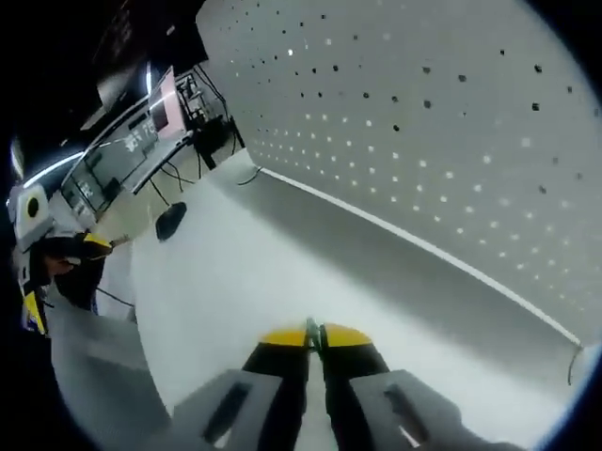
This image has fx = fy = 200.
The straight-line distance between the surface at 314,298 and the surface at 390,181 is 14.0 cm.
From the surface at 406,196 to the surface at 366,340 it is 14.4 cm.
Out of the surface at 390,181 and the surface at 255,87, the one further from the camera is the surface at 255,87.
From the viewpoint of this photo, the surface at 358,339 is 8.1 cm away.
Out of the surface at 366,340 and the surface at 261,243, the one further from the camera is the surface at 261,243.
